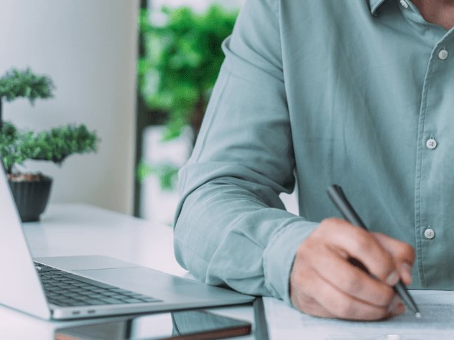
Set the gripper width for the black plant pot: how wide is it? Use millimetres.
I'd say 75mm.
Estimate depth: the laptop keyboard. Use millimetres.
The laptop keyboard sits about 1198mm away.
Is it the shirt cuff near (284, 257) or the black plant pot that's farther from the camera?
The black plant pot is farther.
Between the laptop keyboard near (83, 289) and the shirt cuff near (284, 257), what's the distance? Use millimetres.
Roughly 206mm.
